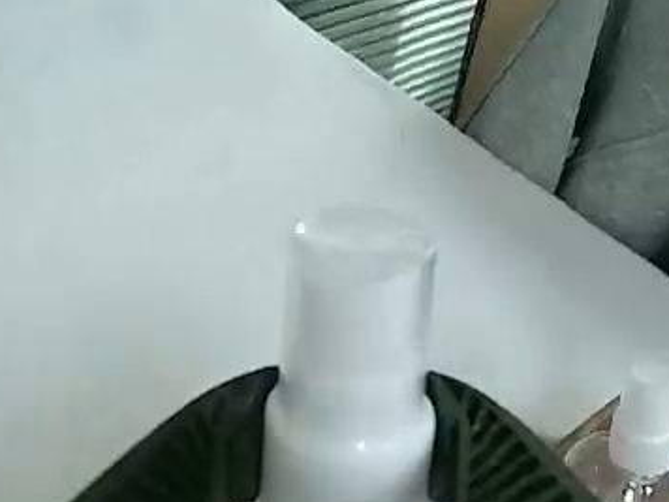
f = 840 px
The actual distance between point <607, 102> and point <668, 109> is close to 37 millimetres.
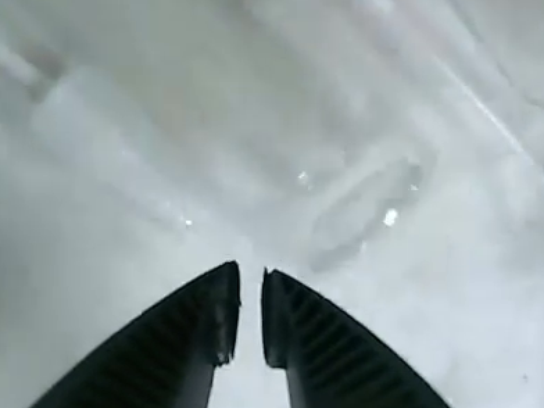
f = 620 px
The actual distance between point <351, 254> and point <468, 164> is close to 38 millimetres.
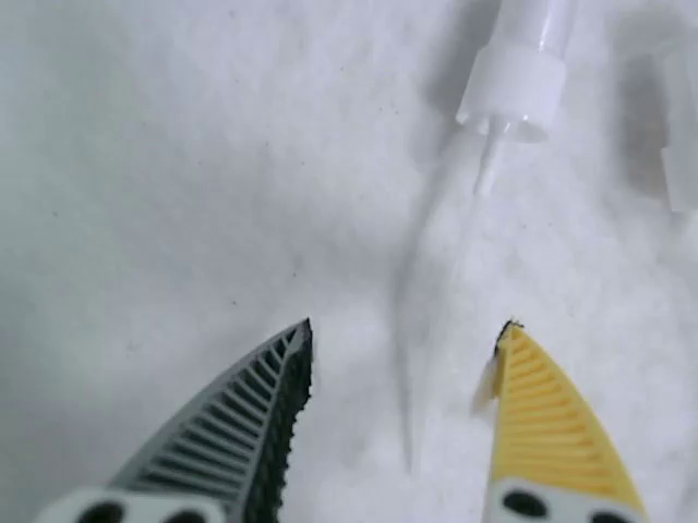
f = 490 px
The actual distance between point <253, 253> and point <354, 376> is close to 47 millimetres.
